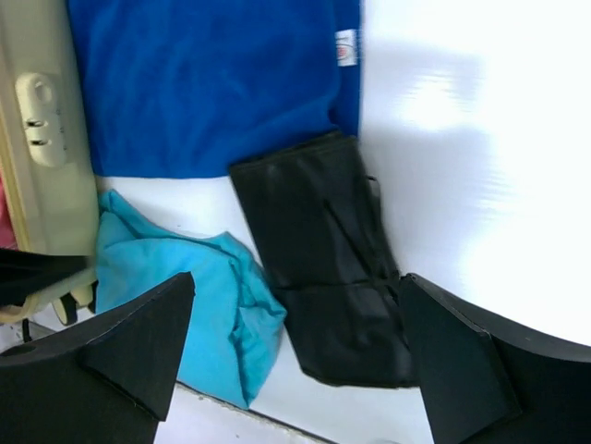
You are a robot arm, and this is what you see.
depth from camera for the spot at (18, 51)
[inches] 12.2 inches
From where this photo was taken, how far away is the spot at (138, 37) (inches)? 13.3 inches
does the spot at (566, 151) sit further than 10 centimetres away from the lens yes
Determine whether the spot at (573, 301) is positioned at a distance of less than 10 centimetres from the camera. no
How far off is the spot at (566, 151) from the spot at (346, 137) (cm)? 15.0 centimetres
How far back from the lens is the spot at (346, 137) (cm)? 27.4 centimetres
